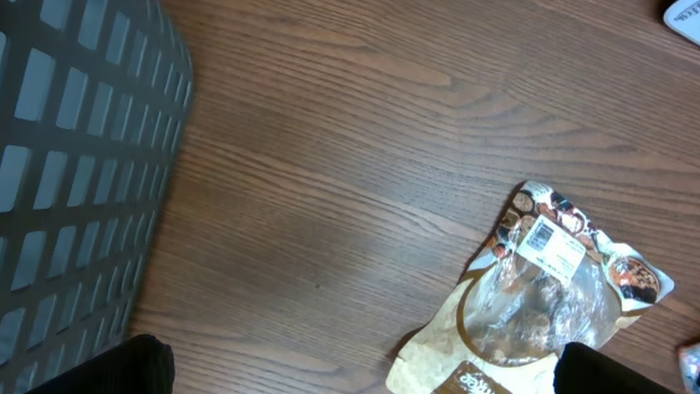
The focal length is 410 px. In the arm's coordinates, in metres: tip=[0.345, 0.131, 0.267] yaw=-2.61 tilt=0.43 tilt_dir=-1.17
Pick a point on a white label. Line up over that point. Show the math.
White label: at (551, 249)
Where the gripper would land: (343, 245)
Gap right in the picture: about 0.178 m
Gap up in the picture: about 0.001 m
Picture right, in the arm's axes = (cos(yaw), sin(yaw)) = (cos(-2.61), sin(-2.61)) = (-0.862, -0.507)
Picture up, in the arm's axes = (-sin(yaw), cos(yaw)) = (0.507, -0.862)
Move = gap right * picture right + gap up * picture up = 0.178 * (-0.862, -0.507) + 0.001 * (0.507, -0.862) = (-0.153, -0.091) m
New position = tip + move = (0.345, 0.131) + (-0.153, -0.091) = (0.192, 0.040) m
Length of the move = sqrt((-0.153)^2 + (-0.091)^2) = 0.178 m
Already lined up (within 0.02 m)? 0.178 >= 0.02, so no
